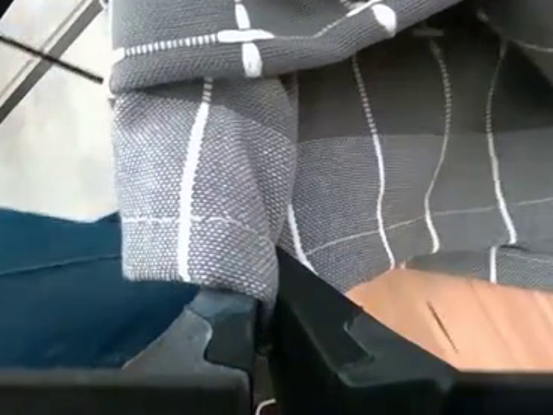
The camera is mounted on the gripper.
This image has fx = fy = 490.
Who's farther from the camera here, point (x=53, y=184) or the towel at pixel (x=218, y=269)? Point (x=53, y=184).
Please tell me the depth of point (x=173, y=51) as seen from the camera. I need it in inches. It's 3.8 in away.
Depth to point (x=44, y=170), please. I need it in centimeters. Its depth is about 163.3 cm.
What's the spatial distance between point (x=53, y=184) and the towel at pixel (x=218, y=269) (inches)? My estimate is 66.5 in.
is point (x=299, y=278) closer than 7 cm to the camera No
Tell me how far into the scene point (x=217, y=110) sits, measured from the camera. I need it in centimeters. That's 10.2 cm.
